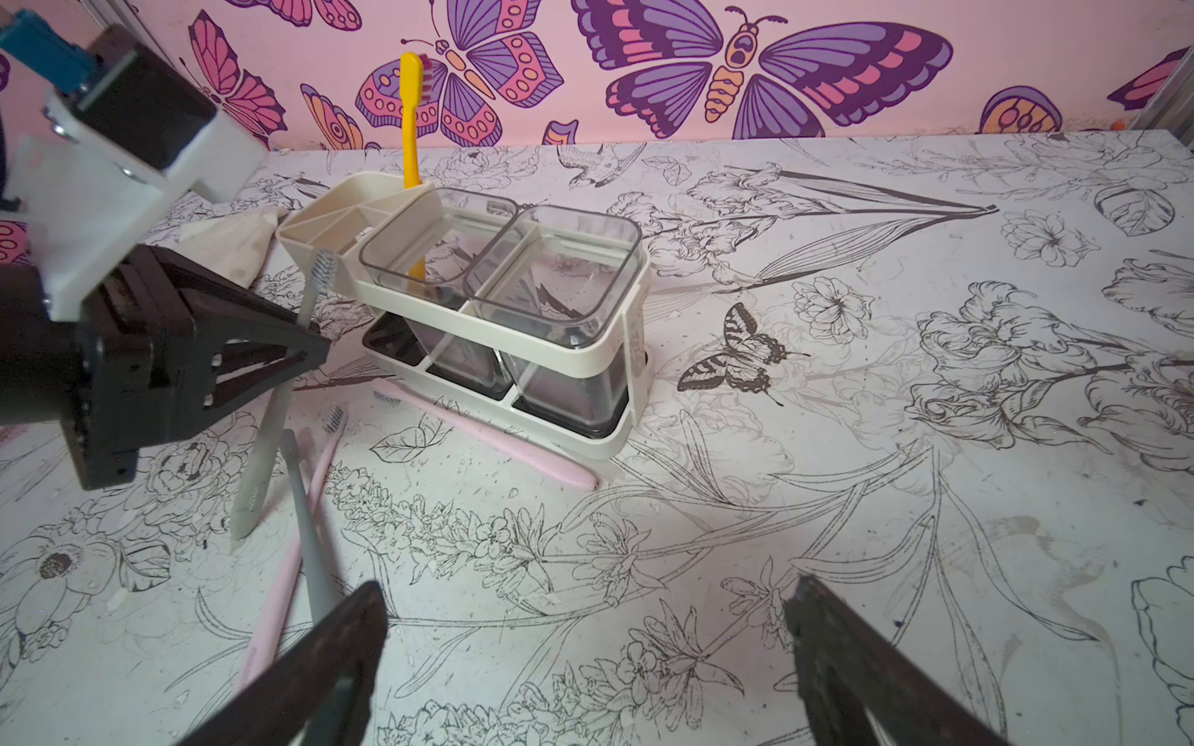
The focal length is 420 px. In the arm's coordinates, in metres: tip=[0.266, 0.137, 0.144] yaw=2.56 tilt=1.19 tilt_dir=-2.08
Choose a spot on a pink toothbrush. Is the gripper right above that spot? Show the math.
Pink toothbrush: pixel (536, 457)
Spot straight below the gripper: (635, 685)
Gap right in the picture ≈ -0.054 m
Gap up in the picture ≈ 0.108 m
Picture right, in the arm's axes = (cos(yaw), sin(yaw)) = (cos(2.56), sin(2.56)) = (-0.836, 0.549)
Picture up, in the arm's axes = (-sin(yaw), cos(yaw)) = (-0.549, -0.836)
Move = gap right · picture right + gap up · picture up = -0.054 · (-0.836, 0.549) + 0.108 · (-0.549, -0.836) = (-0.014, -0.120) m
Goal = tip + move = (0.266, 0.137) + (-0.014, -0.120) = (0.252, 0.017) m
Length of the move = √((-0.014)² + (-0.120)²) = 0.121 m
Lined up (within 0.02 m)? 0.121 ≥ 0.02, so no
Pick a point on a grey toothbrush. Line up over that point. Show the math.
Grey toothbrush: pixel (255, 480)
Spot straight below the gripper: (635, 685)
Gap right in the picture ≈ -0.229 m
Gap up in the picture ≈ 0.096 m
Picture right, in the arm's axes = (cos(yaw), sin(yaw)) = (cos(2.56), sin(2.56)) = (-0.836, 0.549)
Picture up, in the arm's axes = (-sin(yaw), cos(yaw)) = (-0.549, -0.836)
Move = gap right · picture right + gap up · picture up = -0.229 · (-0.836, 0.549) + 0.096 · (-0.549, -0.836) = (0.139, -0.206) m
Goal = tip + move = (0.266, 0.137) + (0.139, -0.206) = (0.405, -0.069) m
Length of the move = √(0.139² + (-0.206)²) = 0.249 m
Lined up before the move (within 0.02 m)? 0.249 ≥ 0.02, so no
